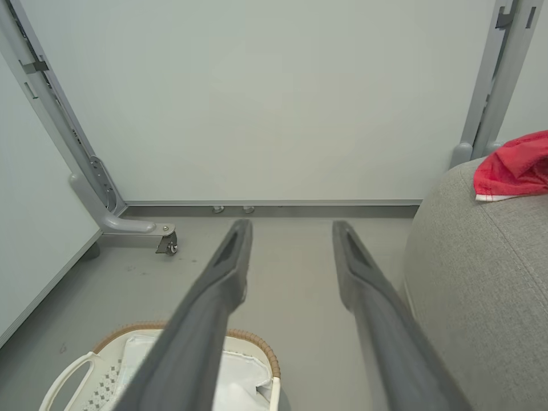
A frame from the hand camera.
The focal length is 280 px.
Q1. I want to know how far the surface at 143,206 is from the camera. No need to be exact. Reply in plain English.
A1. The surface at 143,206 lies at roughly 0.89 metres from the camera.

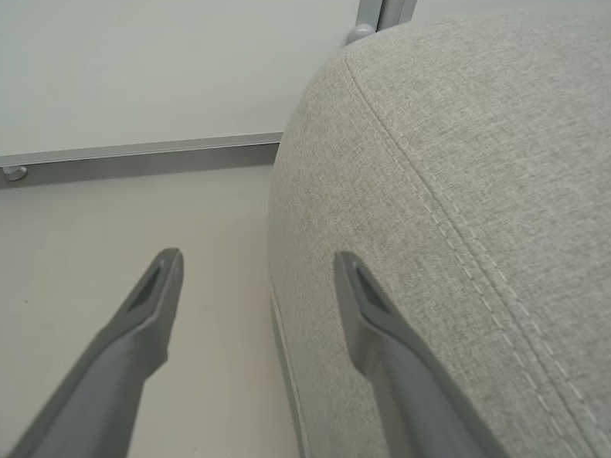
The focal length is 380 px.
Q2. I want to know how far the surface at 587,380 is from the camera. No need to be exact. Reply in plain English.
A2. The surface at 587,380 lies at roughly 0.11 metres from the camera.

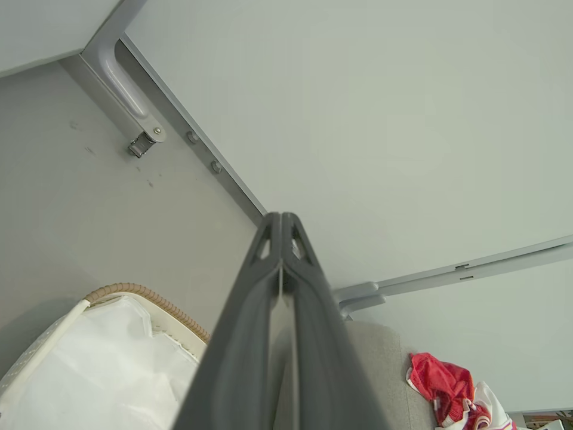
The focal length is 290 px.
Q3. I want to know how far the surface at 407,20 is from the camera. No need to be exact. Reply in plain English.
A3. The surface at 407,20 lies at roughly 0.48 metres from the camera.

